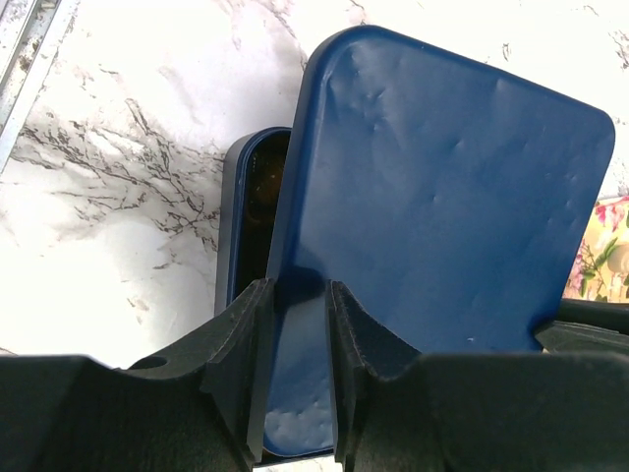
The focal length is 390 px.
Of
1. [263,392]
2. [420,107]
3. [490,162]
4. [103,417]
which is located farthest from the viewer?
[490,162]

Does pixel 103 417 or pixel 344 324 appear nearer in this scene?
pixel 103 417

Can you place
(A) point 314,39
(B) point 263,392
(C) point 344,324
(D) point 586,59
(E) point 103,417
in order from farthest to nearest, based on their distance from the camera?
1. (D) point 586,59
2. (A) point 314,39
3. (B) point 263,392
4. (C) point 344,324
5. (E) point 103,417

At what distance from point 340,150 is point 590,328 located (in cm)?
18.4

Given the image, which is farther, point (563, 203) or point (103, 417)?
point (563, 203)

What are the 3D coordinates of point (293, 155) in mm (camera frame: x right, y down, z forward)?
(-9, -32, 144)

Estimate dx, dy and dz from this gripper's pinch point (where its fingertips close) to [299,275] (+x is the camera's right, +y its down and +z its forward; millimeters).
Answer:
(0, -5, 1)

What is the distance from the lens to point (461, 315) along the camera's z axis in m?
0.194

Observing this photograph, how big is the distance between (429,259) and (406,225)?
0.023m

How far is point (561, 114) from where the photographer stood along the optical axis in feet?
0.586

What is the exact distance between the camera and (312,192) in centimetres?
14.3

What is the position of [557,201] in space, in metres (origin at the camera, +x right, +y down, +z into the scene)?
(0.123, -0.020, 0.196)

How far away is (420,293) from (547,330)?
3.90 inches

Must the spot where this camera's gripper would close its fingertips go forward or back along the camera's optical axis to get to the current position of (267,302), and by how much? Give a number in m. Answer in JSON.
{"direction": "back", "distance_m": 0.022}

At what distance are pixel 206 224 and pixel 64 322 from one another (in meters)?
0.096

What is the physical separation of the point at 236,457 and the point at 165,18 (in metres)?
0.218

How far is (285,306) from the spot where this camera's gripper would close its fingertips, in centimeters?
1.0

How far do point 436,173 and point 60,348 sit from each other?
0.224 m

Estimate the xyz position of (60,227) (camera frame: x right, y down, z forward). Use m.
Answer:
(-0.140, -0.007, 0.207)

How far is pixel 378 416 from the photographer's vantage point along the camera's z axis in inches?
2.03

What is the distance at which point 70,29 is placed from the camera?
19.3cm

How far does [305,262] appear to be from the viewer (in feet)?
0.491

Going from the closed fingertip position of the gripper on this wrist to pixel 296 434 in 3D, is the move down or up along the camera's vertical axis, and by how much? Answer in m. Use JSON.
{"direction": "down", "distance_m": 0.068}

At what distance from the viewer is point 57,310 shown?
21.4 cm

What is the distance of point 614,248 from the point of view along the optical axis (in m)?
0.371

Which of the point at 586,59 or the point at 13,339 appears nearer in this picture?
the point at 13,339

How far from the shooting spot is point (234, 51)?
0.221 metres
